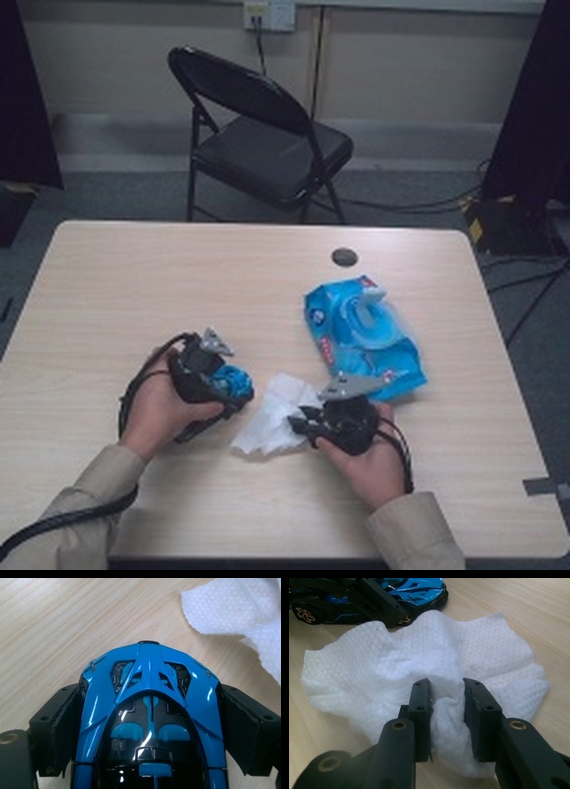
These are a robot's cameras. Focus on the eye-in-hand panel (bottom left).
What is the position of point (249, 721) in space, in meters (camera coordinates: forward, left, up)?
(0.069, -0.038, -0.013)

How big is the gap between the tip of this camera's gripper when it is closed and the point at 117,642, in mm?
38

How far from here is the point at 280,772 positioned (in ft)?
0.215

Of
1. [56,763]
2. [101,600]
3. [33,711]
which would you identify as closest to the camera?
[56,763]

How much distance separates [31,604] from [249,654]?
0.485 feet

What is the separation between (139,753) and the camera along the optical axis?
65 millimetres

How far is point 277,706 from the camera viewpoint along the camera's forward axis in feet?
0.381

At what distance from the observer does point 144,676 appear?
0.262ft

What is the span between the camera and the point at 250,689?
118 mm

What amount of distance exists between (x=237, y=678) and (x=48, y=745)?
0.109 metres

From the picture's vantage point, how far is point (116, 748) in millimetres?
68

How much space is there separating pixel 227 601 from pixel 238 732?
10.1cm

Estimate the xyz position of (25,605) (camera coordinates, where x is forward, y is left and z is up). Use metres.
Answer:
(0.124, 0.078, 0.053)

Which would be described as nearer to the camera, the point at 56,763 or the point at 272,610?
the point at 56,763

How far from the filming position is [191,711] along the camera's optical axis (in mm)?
74

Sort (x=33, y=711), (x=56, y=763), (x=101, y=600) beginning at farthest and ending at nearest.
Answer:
(x=101, y=600), (x=33, y=711), (x=56, y=763)

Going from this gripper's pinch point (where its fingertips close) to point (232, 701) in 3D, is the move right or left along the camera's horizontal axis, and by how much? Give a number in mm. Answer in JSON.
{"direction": "right", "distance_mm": 35}

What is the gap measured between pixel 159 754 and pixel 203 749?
0.017 metres

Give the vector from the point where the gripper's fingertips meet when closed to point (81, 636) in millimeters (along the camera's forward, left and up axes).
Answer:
(6, 40, 38)

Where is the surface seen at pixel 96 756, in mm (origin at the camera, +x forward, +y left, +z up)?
(67, 16, -26)

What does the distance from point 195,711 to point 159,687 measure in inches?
0.65

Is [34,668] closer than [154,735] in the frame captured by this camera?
No

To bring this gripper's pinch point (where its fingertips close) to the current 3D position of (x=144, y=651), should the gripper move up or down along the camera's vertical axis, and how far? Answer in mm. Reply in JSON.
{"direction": "up", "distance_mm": 23}

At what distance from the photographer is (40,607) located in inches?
4.90

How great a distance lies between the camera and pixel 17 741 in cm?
5.8

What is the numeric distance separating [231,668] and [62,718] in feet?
0.338
